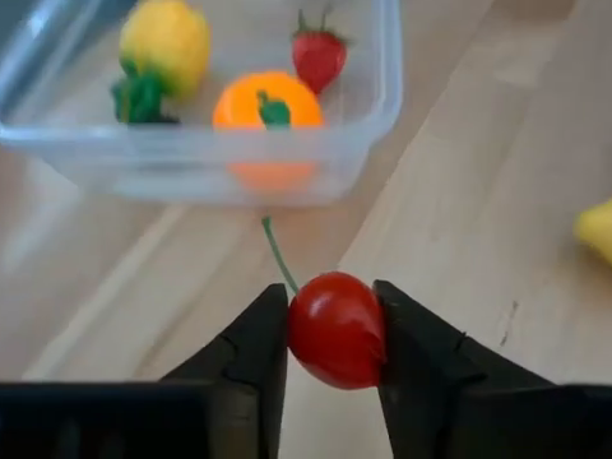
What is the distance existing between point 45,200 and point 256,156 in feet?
0.475

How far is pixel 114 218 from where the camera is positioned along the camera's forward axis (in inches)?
8.22

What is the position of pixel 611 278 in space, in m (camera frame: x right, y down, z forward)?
(0.129, 0.021, 0.178)

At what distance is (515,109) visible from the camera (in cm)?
23.1

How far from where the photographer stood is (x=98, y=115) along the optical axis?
0.249 m

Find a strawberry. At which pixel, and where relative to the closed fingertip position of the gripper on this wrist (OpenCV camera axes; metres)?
(319,58), offset (0.001, -0.115, 0.118)

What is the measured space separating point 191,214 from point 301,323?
13.1 centimetres

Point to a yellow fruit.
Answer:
(168, 40)

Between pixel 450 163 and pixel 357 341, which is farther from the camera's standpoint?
pixel 450 163

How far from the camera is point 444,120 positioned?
9.06 inches

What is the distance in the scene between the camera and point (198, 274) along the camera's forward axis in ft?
0.621

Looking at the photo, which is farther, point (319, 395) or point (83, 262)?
point (83, 262)

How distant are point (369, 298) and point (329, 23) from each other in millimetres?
246

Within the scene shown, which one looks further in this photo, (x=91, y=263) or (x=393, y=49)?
(x=91, y=263)

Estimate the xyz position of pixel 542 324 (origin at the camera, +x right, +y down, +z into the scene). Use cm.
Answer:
(9.6, 3.9, 16.9)

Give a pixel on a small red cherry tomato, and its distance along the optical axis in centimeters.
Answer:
[337,330], 8.9 centimeters

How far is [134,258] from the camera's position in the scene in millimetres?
196

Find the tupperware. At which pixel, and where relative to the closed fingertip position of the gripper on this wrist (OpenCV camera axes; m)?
(186, 158), offset (-0.049, -0.046, 0.038)

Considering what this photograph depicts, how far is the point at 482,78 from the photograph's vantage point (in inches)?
9.67

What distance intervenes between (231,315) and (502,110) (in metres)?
0.183

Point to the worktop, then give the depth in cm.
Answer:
(491,153), 21.6 cm

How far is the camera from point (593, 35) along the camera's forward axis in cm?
25.9
